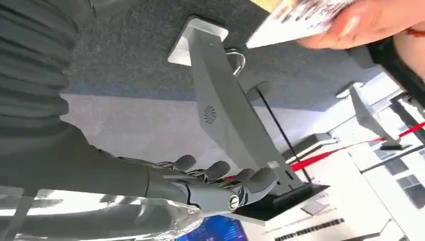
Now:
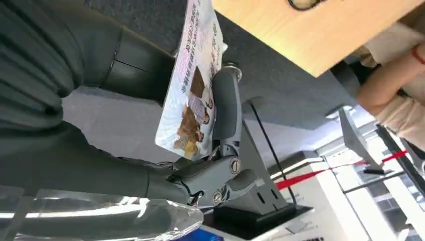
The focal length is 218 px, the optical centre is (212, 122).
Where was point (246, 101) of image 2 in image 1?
[252, 87]
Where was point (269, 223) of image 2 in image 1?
[286, 204]
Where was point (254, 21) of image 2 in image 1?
out of view
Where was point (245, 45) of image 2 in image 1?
[246, 29]
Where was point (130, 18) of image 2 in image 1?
[127, 12]
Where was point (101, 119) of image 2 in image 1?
[111, 118]
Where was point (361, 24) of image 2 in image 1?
out of view
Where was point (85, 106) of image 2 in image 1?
[94, 107]
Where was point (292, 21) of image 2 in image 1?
out of view
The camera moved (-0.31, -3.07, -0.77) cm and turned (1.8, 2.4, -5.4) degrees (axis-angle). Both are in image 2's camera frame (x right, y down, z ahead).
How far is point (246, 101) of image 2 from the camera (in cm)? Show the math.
In image 1: (252, 87)
Lens distortion: small
Corrected for the turn = (252, 87) rotated by (-1.8, -2.4, 5.4) degrees = (245, 98)
Parallax in y = 98 - 101 = -3 px, too small to triangulate
Depth: about 219.3 cm
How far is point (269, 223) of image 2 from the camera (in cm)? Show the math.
In image 1: (286, 204)
Lens distortion: small
Corrected for the turn = (286, 204) rotated by (-1.8, -2.4, 5.4) degrees = (269, 217)
Parallax in y = 217 - 223 = -6 px, too small to triangulate
Depth: about 87.3 cm
